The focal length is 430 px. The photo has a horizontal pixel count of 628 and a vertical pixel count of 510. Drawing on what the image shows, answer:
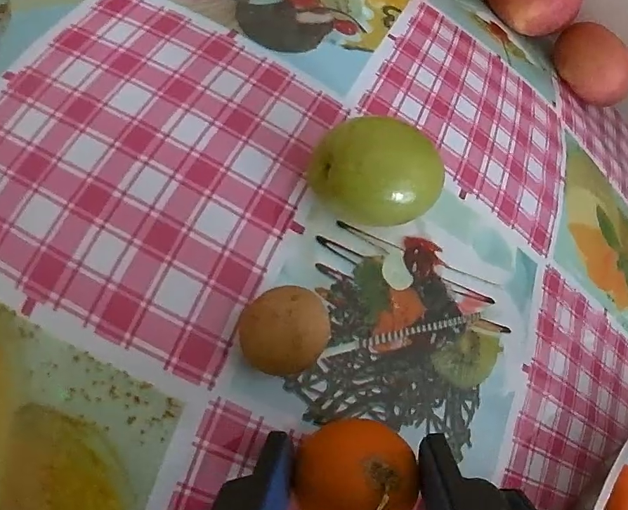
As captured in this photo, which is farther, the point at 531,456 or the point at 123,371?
the point at 531,456

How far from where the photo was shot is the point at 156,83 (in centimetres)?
14.6

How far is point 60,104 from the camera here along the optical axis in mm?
129

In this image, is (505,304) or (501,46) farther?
(501,46)

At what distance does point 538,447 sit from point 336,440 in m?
0.121

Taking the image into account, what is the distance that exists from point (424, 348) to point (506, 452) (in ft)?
0.205

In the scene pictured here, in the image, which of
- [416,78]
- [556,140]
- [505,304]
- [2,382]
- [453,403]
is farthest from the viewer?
[556,140]

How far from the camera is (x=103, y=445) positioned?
4.08 inches

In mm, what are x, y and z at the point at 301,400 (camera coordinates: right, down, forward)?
(-4, 46, 132)

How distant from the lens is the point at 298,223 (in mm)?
152

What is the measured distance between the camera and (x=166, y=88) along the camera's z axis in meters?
0.147

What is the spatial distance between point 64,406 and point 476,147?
20.6cm

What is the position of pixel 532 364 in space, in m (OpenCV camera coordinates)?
(0.101, 0.048, 0.177)

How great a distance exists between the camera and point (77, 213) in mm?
122

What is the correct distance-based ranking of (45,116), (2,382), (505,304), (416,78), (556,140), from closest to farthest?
(2,382) → (45,116) → (505,304) → (416,78) → (556,140)

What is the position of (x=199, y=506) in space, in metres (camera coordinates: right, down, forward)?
(-0.036, 0.072, 0.108)

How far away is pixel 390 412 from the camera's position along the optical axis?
0.467ft

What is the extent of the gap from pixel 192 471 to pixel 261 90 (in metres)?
0.138

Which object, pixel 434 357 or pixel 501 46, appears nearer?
pixel 434 357

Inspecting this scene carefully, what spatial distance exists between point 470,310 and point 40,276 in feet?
0.525

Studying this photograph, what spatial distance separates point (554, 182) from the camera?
226mm

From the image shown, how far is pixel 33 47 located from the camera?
130mm

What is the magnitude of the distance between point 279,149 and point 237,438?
0.102m
